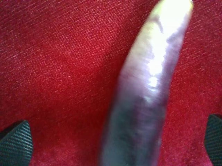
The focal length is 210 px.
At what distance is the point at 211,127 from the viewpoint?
0.114m

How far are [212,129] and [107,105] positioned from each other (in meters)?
0.087

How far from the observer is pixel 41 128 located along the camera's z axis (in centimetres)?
18.4

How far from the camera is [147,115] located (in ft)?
0.522

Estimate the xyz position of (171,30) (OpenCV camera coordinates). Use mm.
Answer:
(42, -37, 150)

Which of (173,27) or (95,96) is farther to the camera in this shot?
(95,96)

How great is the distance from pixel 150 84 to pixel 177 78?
30 millimetres

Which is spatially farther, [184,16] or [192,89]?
[192,89]

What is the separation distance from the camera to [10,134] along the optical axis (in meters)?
0.098

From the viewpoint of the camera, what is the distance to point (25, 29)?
0.167m

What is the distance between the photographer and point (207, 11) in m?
0.161

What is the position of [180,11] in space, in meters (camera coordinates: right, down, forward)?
(0.048, -0.050, 0.149)

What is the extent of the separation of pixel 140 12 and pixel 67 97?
0.090 meters

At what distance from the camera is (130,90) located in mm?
158

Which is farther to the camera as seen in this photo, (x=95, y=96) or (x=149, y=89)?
(x=95, y=96)

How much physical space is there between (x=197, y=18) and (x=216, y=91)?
60 mm

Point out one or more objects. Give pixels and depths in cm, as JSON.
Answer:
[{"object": "eggplant", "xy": [152, 79], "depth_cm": 15.5}]

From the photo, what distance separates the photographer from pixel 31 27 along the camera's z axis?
0.167 meters
